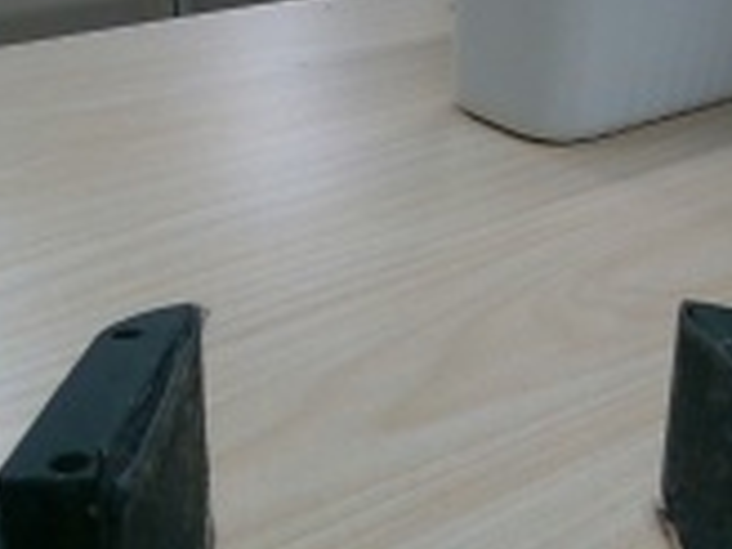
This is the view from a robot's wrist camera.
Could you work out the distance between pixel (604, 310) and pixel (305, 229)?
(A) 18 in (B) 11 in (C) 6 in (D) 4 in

(D)

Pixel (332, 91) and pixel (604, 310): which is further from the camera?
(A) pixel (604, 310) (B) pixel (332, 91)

(B)

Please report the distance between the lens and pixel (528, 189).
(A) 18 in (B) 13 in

(B)

